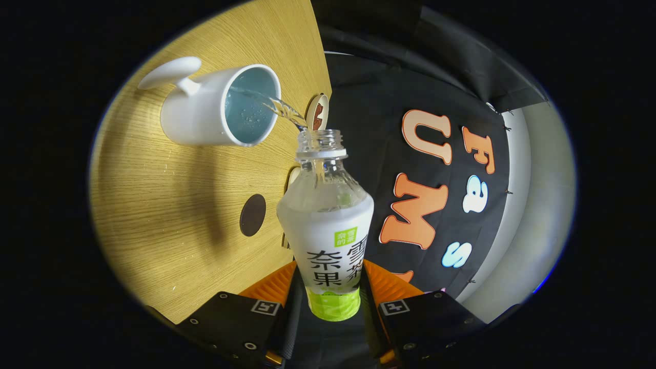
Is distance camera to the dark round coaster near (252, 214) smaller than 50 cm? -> Yes
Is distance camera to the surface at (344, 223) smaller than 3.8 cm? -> No
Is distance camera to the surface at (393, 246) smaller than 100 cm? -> Yes
